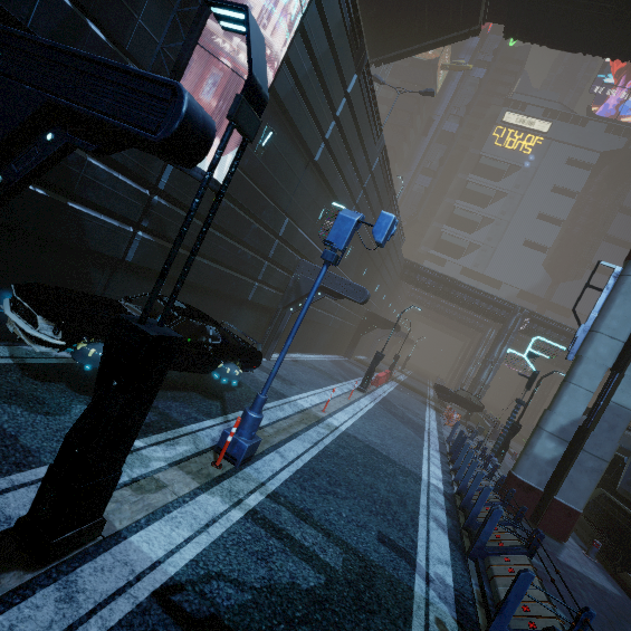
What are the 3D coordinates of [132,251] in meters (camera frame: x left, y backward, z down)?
(4.35, -8.62, -1.50)

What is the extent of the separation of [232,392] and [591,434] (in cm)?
1127

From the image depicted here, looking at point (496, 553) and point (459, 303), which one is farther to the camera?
point (459, 303)

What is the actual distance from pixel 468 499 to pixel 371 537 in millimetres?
4640

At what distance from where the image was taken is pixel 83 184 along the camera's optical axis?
22.9 feet

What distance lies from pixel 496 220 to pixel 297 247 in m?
72.8

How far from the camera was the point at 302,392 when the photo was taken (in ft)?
46.1

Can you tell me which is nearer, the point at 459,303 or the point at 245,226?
the point at 245,226

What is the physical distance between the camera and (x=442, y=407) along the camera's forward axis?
3205 cm

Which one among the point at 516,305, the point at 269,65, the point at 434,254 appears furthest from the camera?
the point at 434,254

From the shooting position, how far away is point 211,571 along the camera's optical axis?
4.19 metres

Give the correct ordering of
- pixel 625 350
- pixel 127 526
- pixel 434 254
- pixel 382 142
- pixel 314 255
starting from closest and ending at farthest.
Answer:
pixel 127 526, pixel 625 350, pixel 314 255, pixel 382 142, pixel 434 254

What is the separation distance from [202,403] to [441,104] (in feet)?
275

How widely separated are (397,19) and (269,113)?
13.4 metres

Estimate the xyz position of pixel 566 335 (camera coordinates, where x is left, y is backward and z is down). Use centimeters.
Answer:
(-2452, -3451, 201)

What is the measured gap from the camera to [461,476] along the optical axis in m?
11.9

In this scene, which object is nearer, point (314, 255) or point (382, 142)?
point (314, 255)

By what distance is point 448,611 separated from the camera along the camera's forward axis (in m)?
5.43

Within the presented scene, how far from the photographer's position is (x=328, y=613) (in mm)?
4360

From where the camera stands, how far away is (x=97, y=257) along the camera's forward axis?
8112mm

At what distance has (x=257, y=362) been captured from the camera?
938 cm

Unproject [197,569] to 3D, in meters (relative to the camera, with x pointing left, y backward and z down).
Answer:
(1.40, -4.13, 3.01)

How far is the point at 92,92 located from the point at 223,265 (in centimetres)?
756
